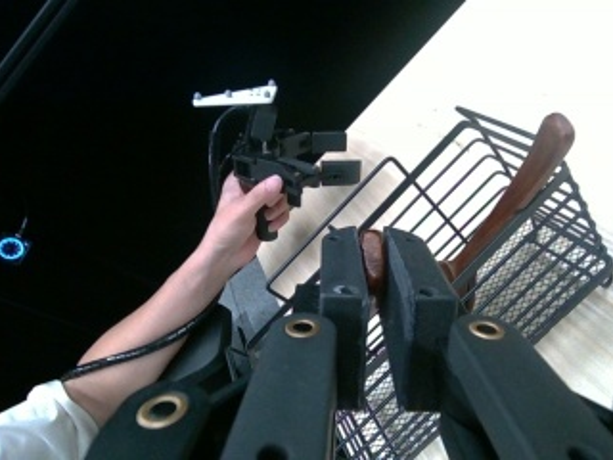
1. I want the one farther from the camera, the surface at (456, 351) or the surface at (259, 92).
the surface at (259, 92)
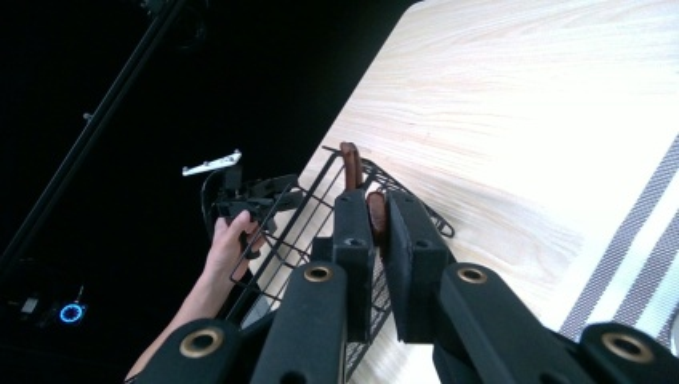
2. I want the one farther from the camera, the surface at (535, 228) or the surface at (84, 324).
the surface at (84, 324)
